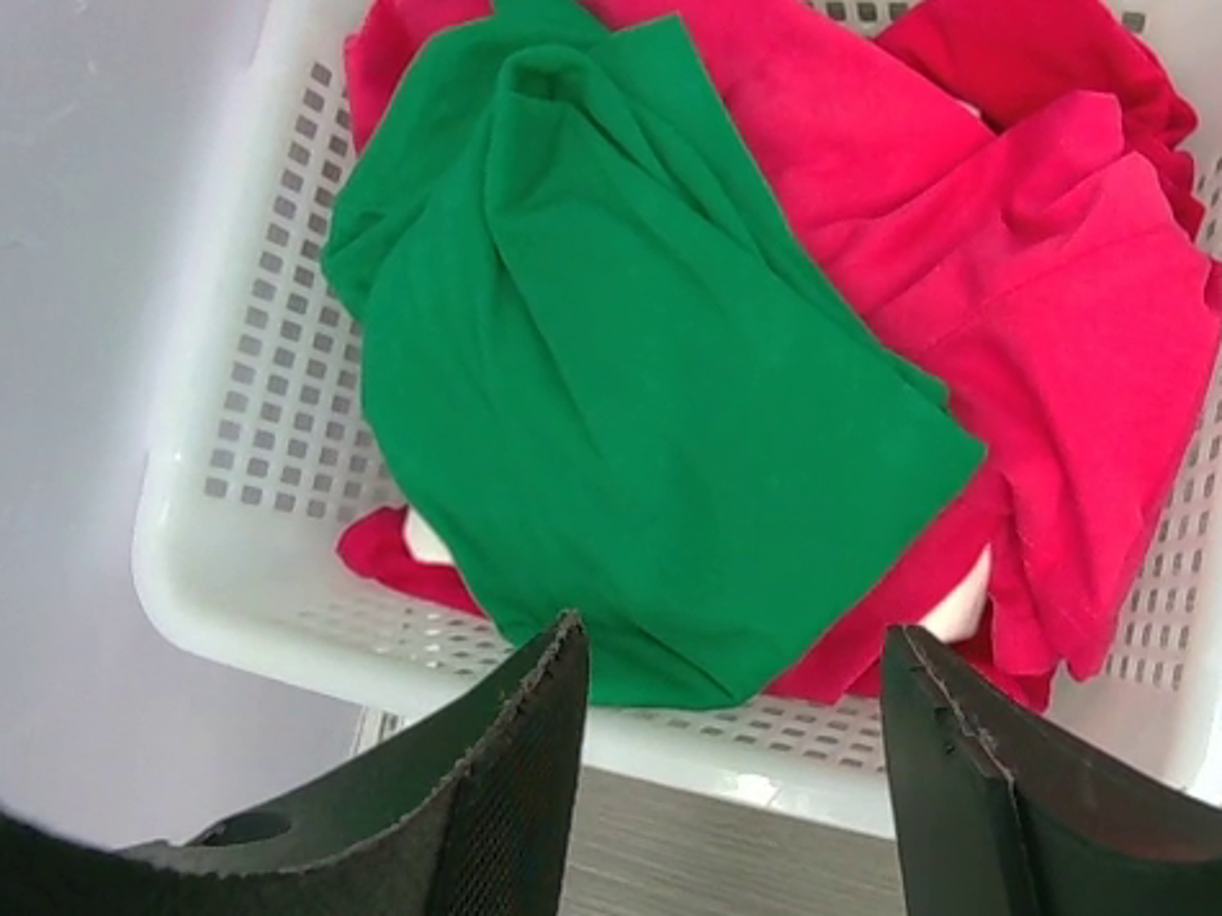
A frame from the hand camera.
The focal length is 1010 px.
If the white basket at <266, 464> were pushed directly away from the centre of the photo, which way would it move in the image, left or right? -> left
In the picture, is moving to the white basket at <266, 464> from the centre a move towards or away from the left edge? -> towards
